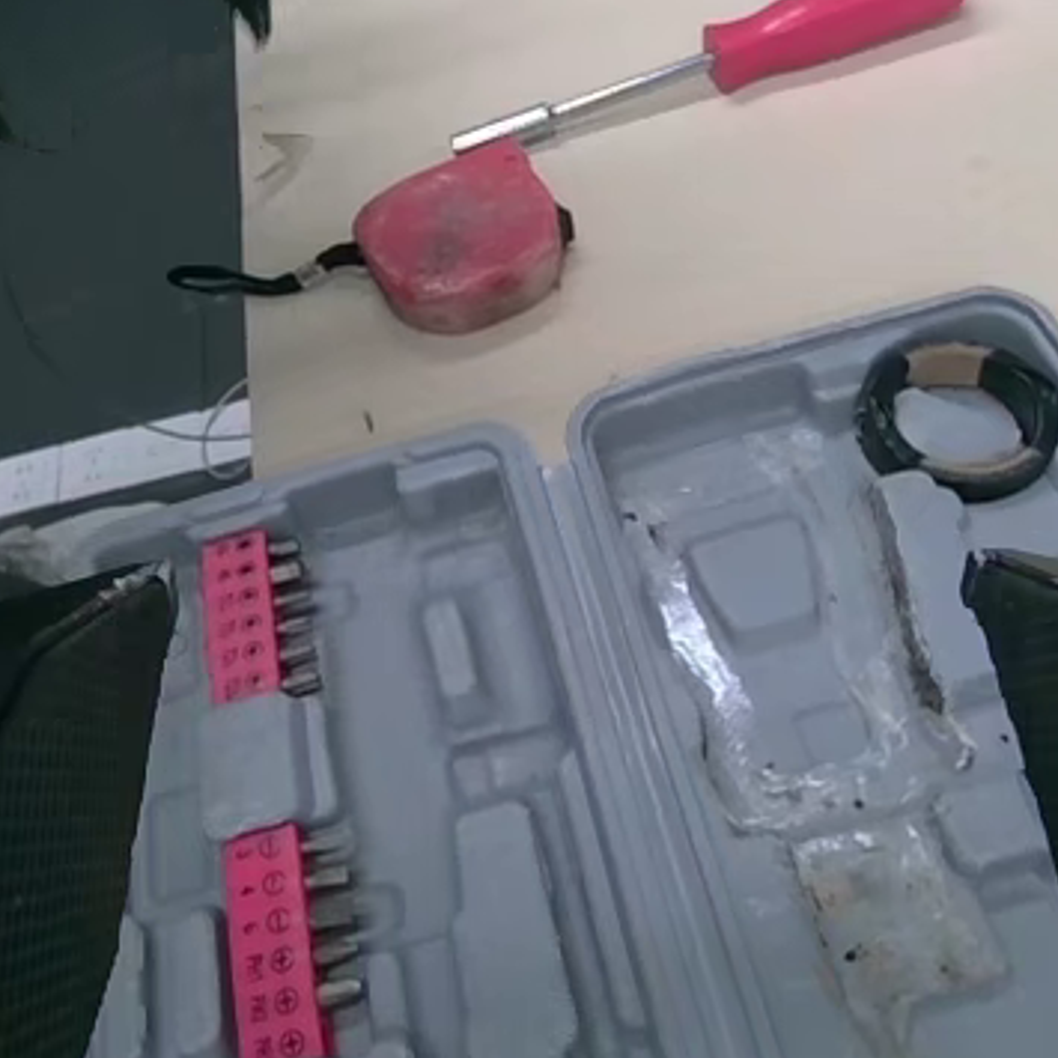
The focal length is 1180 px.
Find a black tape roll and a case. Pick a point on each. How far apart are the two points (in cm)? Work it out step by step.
Black tape roll: pixel (1005, 377), depth ≈ 27.7 cm
Case: pixel (654, 743), depth ≈ 23.8 cm
Difference across the image ≈ 11.9 cm
Depth difference = 27.7 - 23.8 = 3.9 cm
Distance = √(difference across the image² + depth difference²) = √(11.9² + 3.9²) = 12.5 cm
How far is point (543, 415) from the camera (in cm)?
31.7
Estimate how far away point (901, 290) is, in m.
0.32
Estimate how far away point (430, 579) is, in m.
0.28
